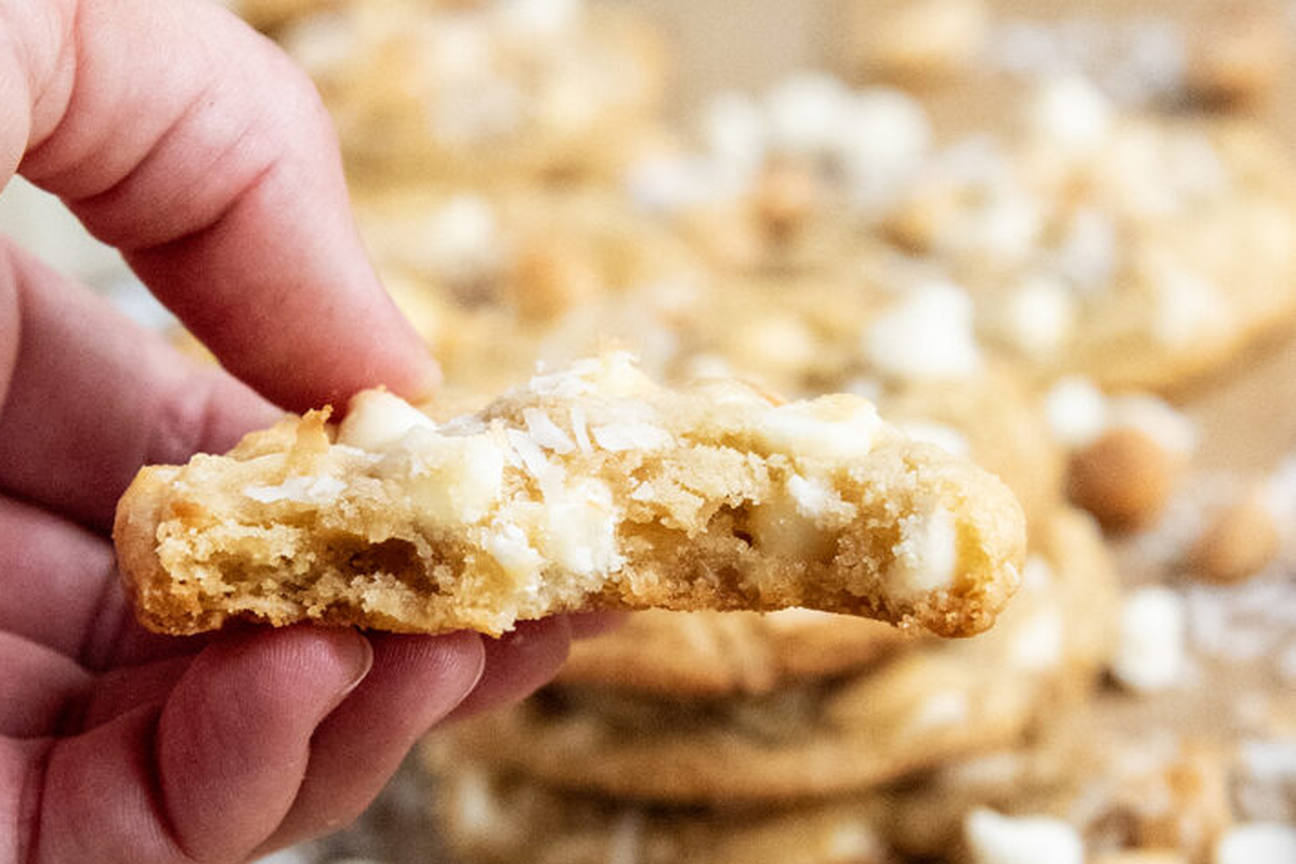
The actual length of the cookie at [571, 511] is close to 6.8 centimeters.
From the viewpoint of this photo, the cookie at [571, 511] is 23.2 centimeters away.
